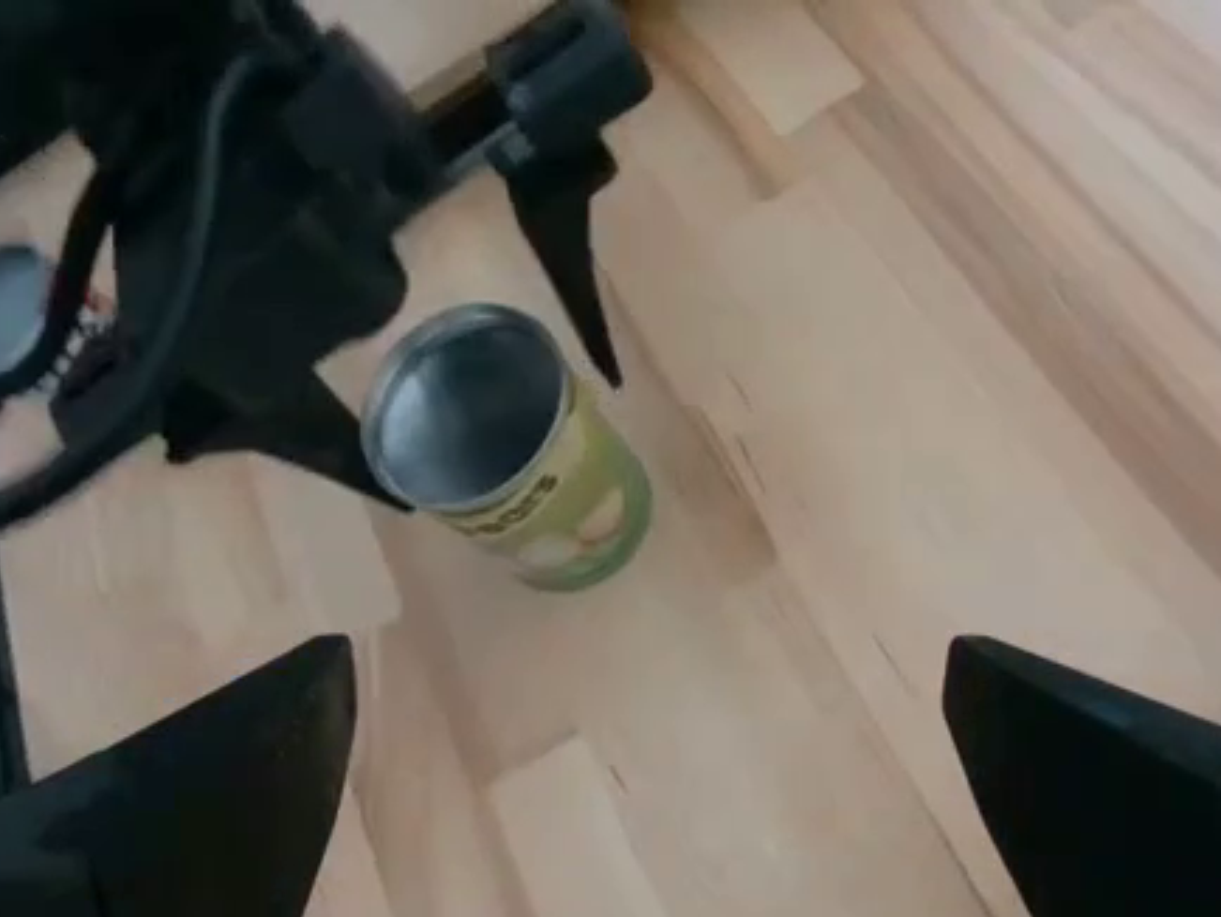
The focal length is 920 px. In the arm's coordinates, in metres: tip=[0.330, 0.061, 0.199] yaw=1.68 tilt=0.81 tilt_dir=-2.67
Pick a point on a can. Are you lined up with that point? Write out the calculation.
Can: pixel (502, 454)
Where the gripper would land if it went straight down: (841, 805)
Error right in the image ≈ -0.079 m
Error up in the image ≈ 0.094 m
Image right, in the arm's axes = (cos(yaw), sin(yaw)) = (cos(1.68), sin(1.68)) = (-0.109, 0.994)
Image up, in the arm's axes = (-sin(yaw), cos(yaw)) = (-0.994, -0.109)
Move = error right × image right + error up × image up = -0.079 × (-0.109, 0.994) + 0.094 × (-0.994, -0.109) = (-0.085, -0.089) m
New position = tip + move = (0.330, 0.061) + (-0.085, -0.089) = (0.245, -0.028) m
Length of the move = √((-0.085)² + (-0.089)²) = 0.123 m
Lined up (within 0.02 m)? 0.123 ≥ 0.02, so no
